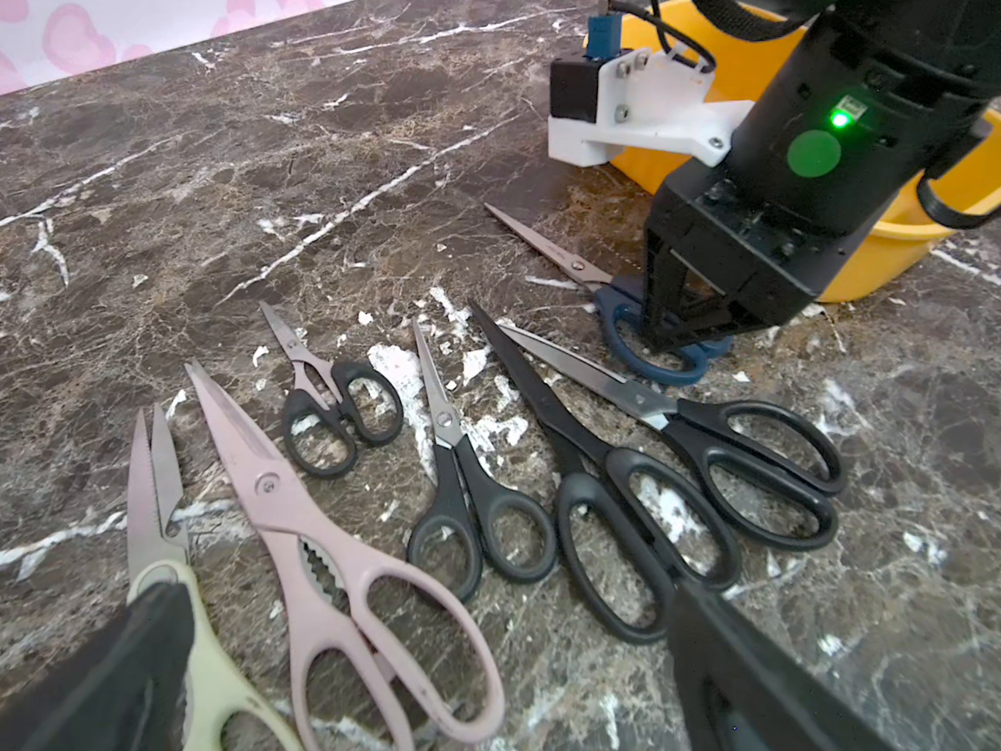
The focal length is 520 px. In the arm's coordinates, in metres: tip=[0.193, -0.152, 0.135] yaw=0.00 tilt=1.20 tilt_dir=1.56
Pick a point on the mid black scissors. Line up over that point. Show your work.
Mid black scissors: pixel (492, 499)
Where the gripper would land: (420, 701)
Error right in the picture ~ 0.032 m
Error up in the picture ~ 0.070 m
Picture right, in the arm's axes = (cos(yaw), sin(yaw)) = (cos(0.00), sin(0.00)) = (1.000, 0.000)
Picture up, in the arm's axes = (-sin(yaw), cos(yaw)) = (0.000, 1.000)
Move = error right * picture right + error up * picture up = 0.032 * (1.000, 0.000) + 0.070 * (0.000, 1.000) = (0.032, 0.070) m
New position = tip + move = (0.193, -0.152) + (0.032, 0.070) = (0.225, -0.082) m
Length of the move = sqrt(0.032**2 + 0.070**2) = 0.077 m
Lined up to begin with (within 0.02 m)? 0.077 >= 0.02, so no
